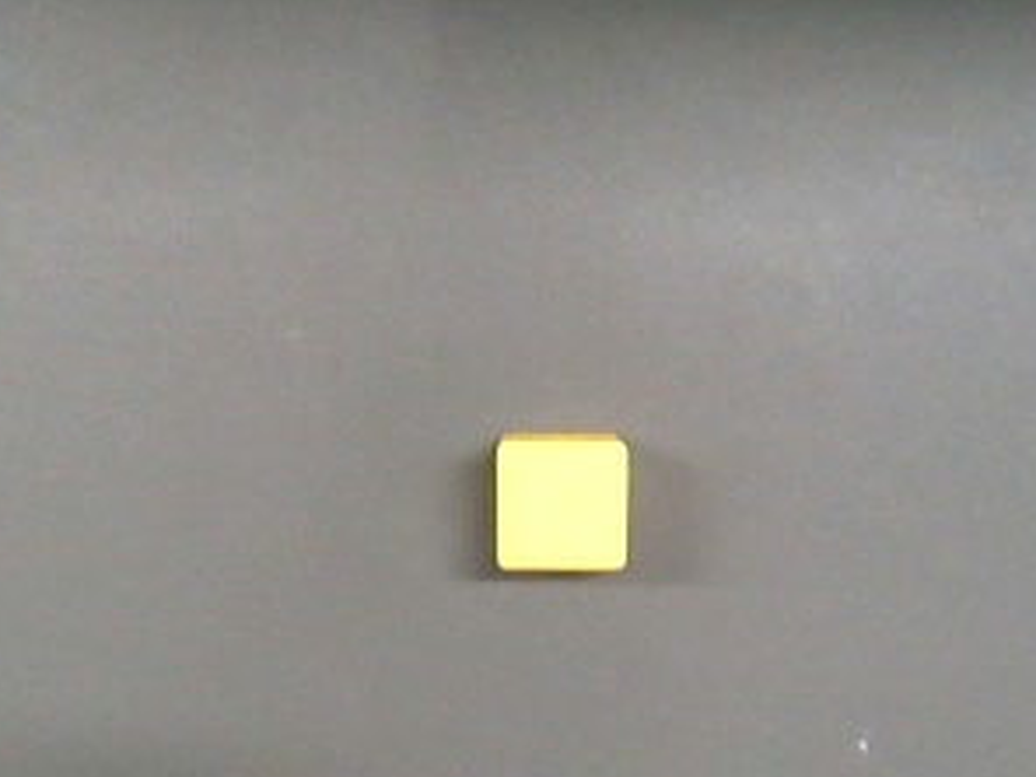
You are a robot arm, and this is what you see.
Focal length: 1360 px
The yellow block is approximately 5.5 cm in width.
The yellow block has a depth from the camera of 52.1 cm.
